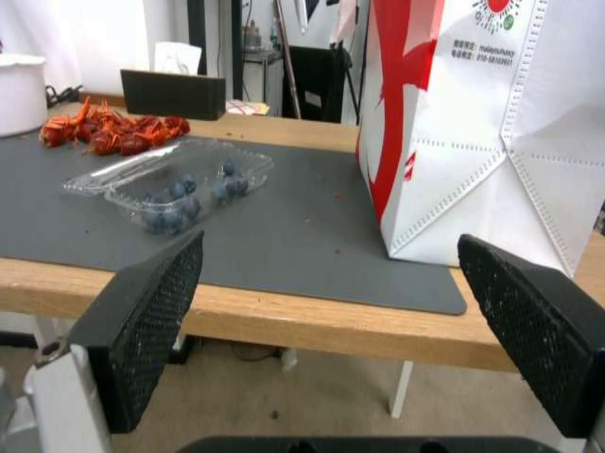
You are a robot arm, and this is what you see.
Input: I'm trying to tell which is farther from the camera, the surface at <441, 330> or the surface at <431, 411>.
(a) the surface at <431, 411> (b) the surface at <441, 330>
Output: a
Input: Give me the range from the camera to the surface at <503, 309>.
(a) 0.05 m (b) 0.09 m
Output: b
Input: Give me the range from the camera to the surface at <200, 347>.
(a) 2.01 m (b) 0.82 m (c) 1.29 m
Output: c
Input: quick check: the surface at <261, 294> or the surface at <524, 296> closer to cam?
(a) the surface at <524, 296> (b) the surface at <261, 294>
Output: a
Input: The surface at <200, 347> and the surface at <317, 58>: distance?
(a) 2.03 m (b) 3.34 m
Output: a
